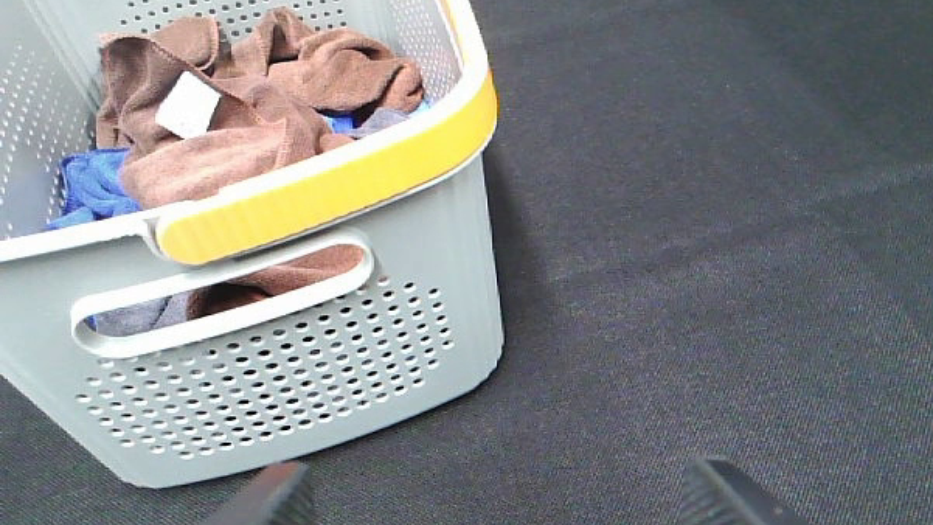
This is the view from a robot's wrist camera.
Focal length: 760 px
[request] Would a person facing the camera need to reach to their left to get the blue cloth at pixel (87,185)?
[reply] No
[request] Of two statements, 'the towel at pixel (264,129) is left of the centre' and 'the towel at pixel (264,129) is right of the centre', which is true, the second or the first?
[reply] The first
